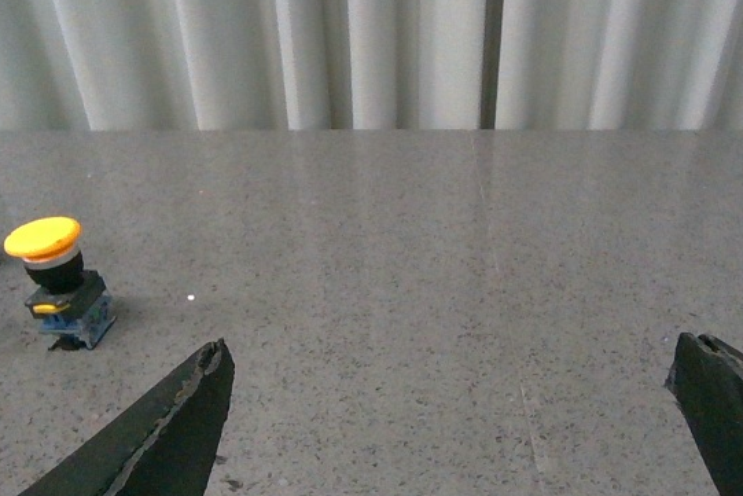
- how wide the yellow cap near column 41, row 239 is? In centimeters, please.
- 3.6 centimetres.
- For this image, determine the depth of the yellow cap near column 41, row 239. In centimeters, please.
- 29.8 centimetres.
